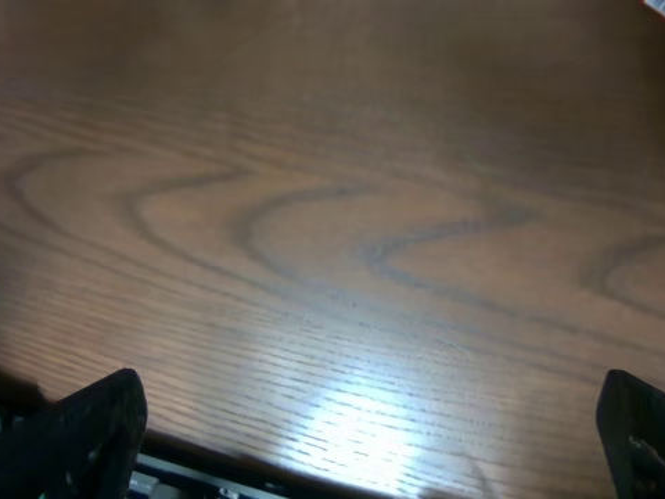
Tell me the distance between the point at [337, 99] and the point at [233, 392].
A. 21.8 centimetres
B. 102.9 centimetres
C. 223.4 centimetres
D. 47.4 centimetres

A

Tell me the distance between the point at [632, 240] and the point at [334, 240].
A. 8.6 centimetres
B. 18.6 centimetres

B

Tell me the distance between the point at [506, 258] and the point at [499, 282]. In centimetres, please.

1.6 centimetres.

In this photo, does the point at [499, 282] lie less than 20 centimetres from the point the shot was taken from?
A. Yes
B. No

B

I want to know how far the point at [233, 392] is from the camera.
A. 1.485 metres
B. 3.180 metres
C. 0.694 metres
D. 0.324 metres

D

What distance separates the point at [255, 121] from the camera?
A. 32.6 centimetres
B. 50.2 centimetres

A

